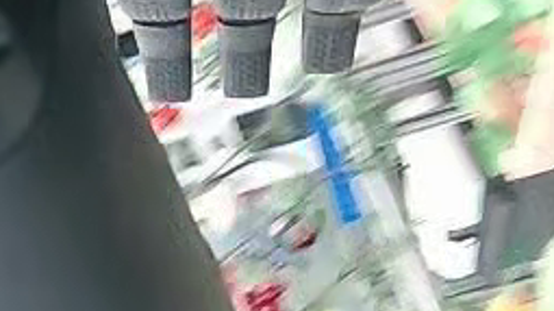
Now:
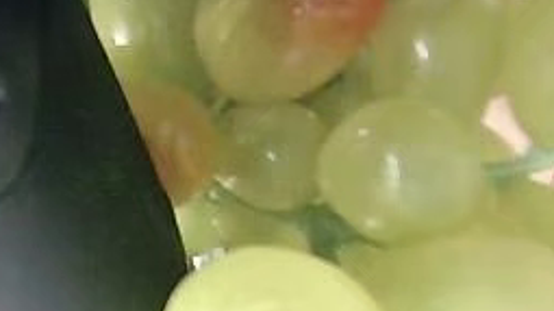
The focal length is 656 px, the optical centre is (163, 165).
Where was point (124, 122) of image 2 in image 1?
moved
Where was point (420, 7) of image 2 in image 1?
moved
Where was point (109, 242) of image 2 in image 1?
moved
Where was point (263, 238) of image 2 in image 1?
out of view
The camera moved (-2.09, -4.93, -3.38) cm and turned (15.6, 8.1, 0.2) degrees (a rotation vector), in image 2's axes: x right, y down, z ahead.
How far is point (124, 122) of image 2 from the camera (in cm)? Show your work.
Match in image 1: it moved, so can't triangulate
Depth by eye ≈ 6.6 cm
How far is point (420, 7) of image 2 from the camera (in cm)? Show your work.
Match in image 1: it moved, so can't triangulate
Depth by eye ≈ 8.8 cm
